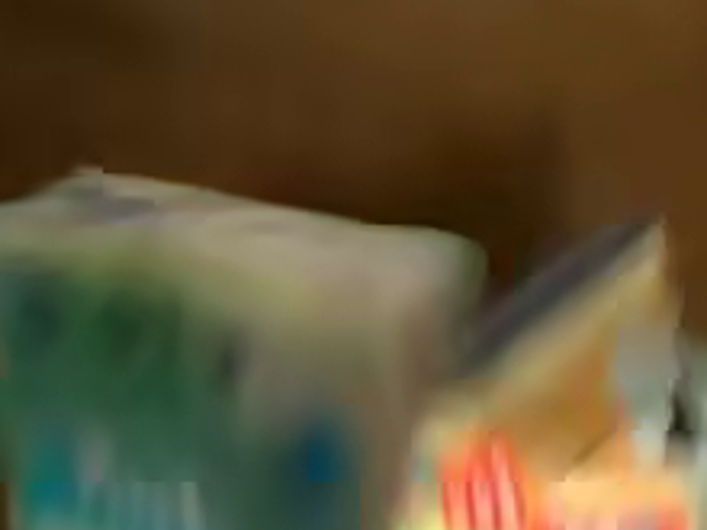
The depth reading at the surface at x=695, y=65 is 36.8 cm.
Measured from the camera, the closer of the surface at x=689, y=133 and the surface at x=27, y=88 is the surface at x=27, y=88.
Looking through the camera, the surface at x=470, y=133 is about 30.2 cm away.
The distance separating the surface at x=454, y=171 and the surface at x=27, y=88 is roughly 12.4 cm.
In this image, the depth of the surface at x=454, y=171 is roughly 29.8 cm.
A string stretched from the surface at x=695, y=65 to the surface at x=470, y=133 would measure 11.1 cm.
